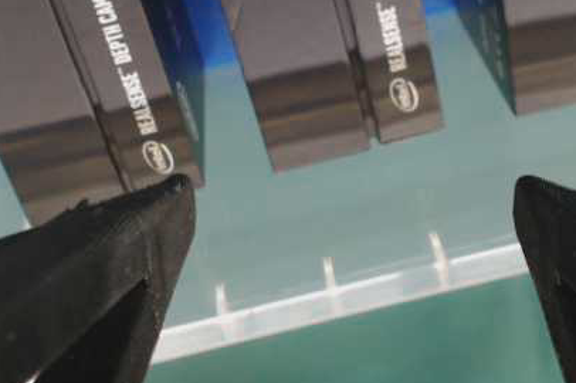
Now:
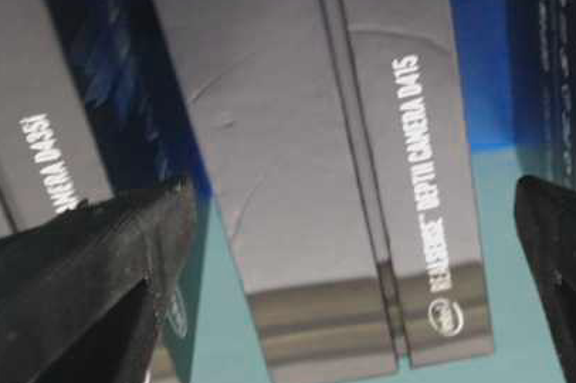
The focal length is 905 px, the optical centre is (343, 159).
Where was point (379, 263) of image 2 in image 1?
[349, 51]
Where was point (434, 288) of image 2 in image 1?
[393, 69]
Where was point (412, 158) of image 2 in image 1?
out of view
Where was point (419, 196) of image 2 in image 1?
out of view
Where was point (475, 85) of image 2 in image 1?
out of view
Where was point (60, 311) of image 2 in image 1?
on the gripper
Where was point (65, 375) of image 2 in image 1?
on the gripper
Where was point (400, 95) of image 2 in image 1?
out of view
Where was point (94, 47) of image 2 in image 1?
out of view
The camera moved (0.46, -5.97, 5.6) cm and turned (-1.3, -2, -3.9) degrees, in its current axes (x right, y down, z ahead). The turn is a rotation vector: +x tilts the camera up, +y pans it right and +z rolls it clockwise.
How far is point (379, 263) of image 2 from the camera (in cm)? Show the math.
Match in image 1: (349, 51)
Lens distortion: small
Without the rotation = (349, 51) rotated by (1.3, 2, 3.9) degrees = (389, 32)
Shift in y = 32 - 263 = -231 px
Pixels from centre = 32 - 159 = -127 px
Depth = (focal length × move down - pixels from centre × move ahead) / shift = (905 × (-5.97) - (-127) × 5.6) / (-231) = (-5402.85 - (-711.2)) / (-231) = -4691.65 / (-231) = 20.3 cm
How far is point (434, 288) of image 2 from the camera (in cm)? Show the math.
Match in image 1: (393, 69)
Lens distortion: small
Without the rotation = (393, 69) rotated by (1.3, 2, 3.9) degrees = (432, 53)
Shift in y = 53 - 288 = -235 px
Pixels from centre = 53 - 159 = -106 px
Depth = (focal length × move down - pixels from centre × move ahead) / shift = (905 × (-5.97) - (-106) × 5.6) / (-235) = (-5402.85 - (-593.6)) / (-235) = -4809.25 / (-235) = 20.5 cm
